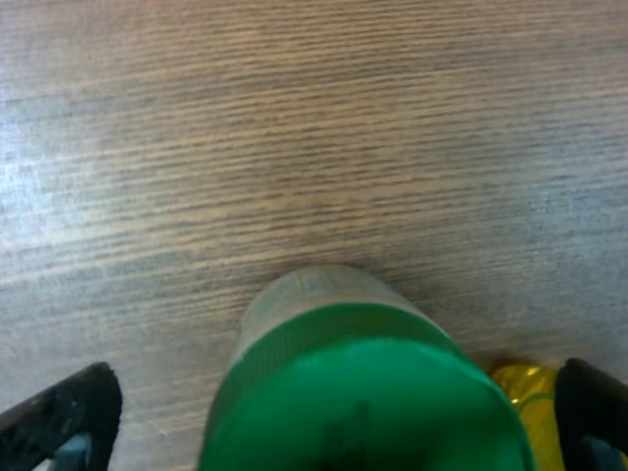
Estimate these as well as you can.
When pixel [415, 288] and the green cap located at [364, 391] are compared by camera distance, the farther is pixel [415, 288].
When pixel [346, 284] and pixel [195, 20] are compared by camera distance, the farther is pixel [195, 20].
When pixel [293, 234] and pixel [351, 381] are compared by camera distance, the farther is pixel [293, 234].
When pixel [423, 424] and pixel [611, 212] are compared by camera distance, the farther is pixel [611, 212].
